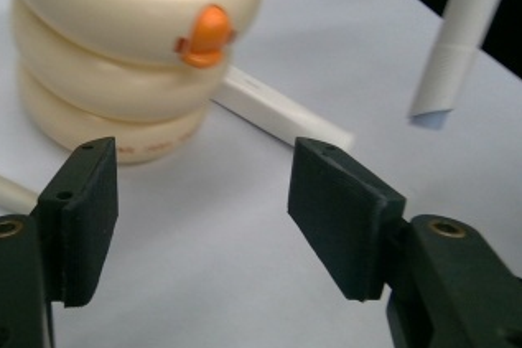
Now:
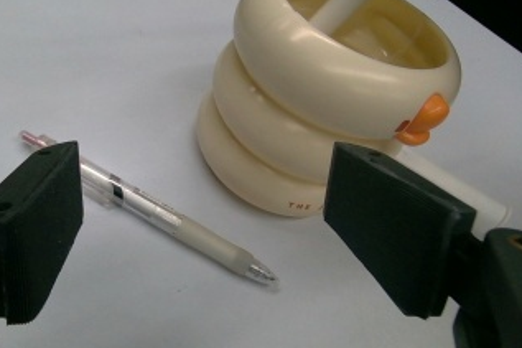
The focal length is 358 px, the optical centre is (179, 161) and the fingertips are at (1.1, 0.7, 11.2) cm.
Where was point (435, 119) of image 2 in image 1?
[217, 34]
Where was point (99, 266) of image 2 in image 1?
out of view
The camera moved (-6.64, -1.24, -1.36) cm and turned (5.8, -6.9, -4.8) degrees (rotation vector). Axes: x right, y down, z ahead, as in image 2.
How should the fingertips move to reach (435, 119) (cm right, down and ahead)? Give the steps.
Match in image 1: (217, 34)
Lens distortion: small
Corrected for the turn = (217, 34) rotated by (-5.8, 6.9, 4.8) degrees = (269, 77)
Disparity in x = 269 - 435 = -166 px
Pixels from centre = 269 - 179 = 90 px
Depth = (focal length · move right - pixels from centre · move ahead) / disparity = (358 · (-6.64) - 90 · (-1.36)) / (-166) = (-2377.12 - (-122.4)) / (-166) = -2254.72 / (-166) = 13.6 cm
Right of the camera ≈ 9.9 cm
Down from the camera ≈ -1.6 cm
Offset = (right, down, depth) - fingertips = (9.9, -1.6, 13.6) - (1.1, 0.7, 11.2) = (8.8, -2.3, 2.4) cm
Between the fingers? no
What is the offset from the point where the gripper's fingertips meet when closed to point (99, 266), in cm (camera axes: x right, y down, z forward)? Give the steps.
Match in image 1: out of view, so can't triangulate
Depth ≈ 15.8 cm
Right of the camera = (x - centre x) · depth / focal length = (99 - 179) · 15.8 / 358 = -3.5 cm
Down from the camera = (y - centre y) · depth / focal length = (266 - 161) · 15.8 / 358 = 4.6 cm
Offset = (right, down, depth) - fingertips = (-3.5, 4.6, 15.8) - (1.1, 0.7, 11.2) = (-4.6, 3.9, 4.6) cm
Between the fingers? no
